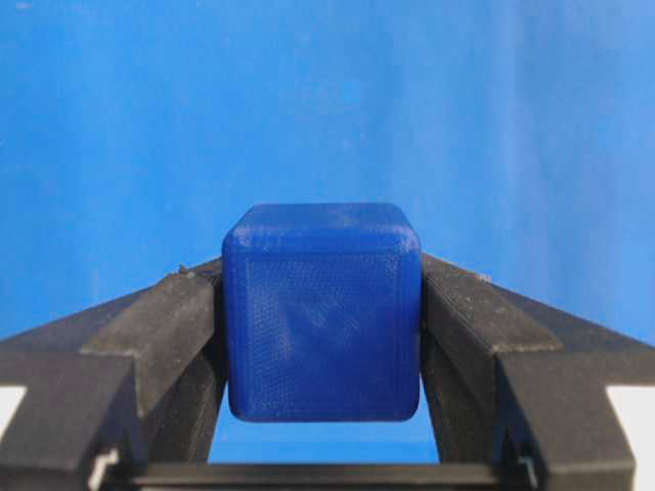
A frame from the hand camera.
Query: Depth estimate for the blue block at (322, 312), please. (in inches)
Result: The depth is 5.1 in.
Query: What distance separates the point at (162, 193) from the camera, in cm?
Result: Depth: 34.4 cm.
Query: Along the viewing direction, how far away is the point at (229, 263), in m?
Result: Roughly 0.128 m from the viewpoint.
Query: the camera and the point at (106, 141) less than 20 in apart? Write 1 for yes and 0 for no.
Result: 1
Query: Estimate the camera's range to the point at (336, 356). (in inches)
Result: It's roughly 5.1 in from the lens.
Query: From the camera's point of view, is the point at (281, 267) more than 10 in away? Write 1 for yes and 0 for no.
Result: 0
